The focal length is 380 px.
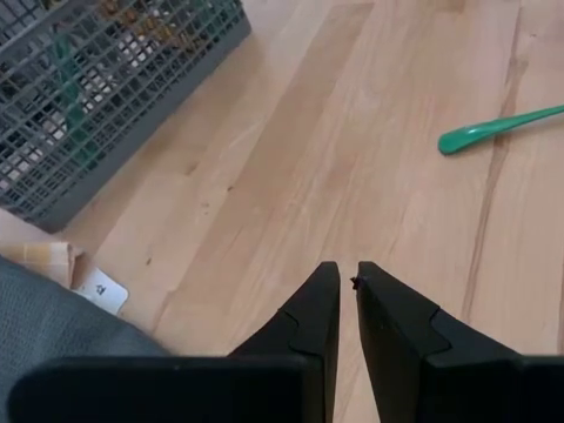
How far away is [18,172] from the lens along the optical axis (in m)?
0.32

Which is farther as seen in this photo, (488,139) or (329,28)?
(329,28)

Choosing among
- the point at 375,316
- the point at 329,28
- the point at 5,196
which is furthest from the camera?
the point at 329,28

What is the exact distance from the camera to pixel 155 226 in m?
0.33

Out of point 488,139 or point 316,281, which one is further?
point 488,139

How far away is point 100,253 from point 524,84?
37.2 centimetres

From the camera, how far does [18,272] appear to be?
28.4cm

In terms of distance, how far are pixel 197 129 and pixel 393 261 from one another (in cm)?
23.6

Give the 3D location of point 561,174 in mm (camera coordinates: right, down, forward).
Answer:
(184, -25, 237)

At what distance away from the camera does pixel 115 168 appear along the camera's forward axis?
0.38m

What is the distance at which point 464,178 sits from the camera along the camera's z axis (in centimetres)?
25.9

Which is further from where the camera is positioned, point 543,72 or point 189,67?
point 189,67

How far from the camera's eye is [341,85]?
35.3cm

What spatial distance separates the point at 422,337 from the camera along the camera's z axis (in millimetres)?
62

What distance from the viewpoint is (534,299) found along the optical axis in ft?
0.67

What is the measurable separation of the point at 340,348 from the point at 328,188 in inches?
4.73

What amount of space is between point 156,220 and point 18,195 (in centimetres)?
11.3

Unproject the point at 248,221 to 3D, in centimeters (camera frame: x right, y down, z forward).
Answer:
(-2.5, 0.8, 29.8)

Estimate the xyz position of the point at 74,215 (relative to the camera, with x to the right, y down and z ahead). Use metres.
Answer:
(-0.192, 0.004, 0.366)

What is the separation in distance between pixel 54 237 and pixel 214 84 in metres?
0.22

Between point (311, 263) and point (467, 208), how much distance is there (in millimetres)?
110

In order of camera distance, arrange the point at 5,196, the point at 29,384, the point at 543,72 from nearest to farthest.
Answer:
the point at 29,384 → the point at 543,72 → the point at 5,196

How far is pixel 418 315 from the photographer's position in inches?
2.76
